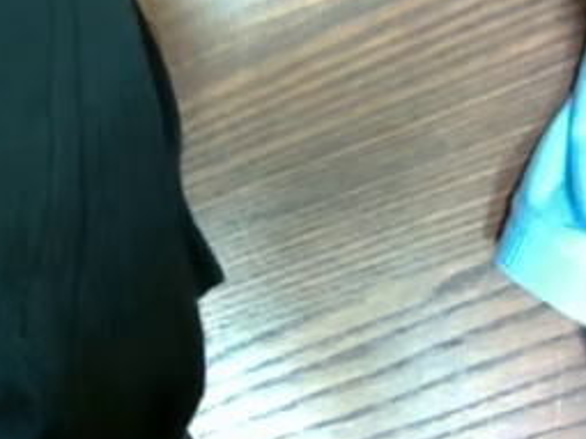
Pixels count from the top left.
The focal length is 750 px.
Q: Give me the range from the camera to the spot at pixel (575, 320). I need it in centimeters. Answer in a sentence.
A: From the lens, the spot at pixel (575, 320) is about 26.4 cm away.
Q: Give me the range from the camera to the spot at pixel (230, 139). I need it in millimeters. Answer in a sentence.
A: Relative to the camera, the spot at pixel (230, 139) sits at a depth of 238 mm.
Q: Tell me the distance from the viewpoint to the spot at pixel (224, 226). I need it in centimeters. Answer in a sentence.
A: The camera sees the spot at pixel (224, 226) at a depth of 24.7 cm.
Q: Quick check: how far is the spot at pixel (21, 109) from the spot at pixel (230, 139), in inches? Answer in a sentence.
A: Going straight from the spot at pixel (21, 109) to the spot at pixel (230, 139) covers 2.6 in.
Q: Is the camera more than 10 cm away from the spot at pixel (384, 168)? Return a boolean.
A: True
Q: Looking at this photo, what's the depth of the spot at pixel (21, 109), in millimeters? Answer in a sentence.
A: The z-distance from the camera to the spot at pixel (21, 109) is 211 mm.
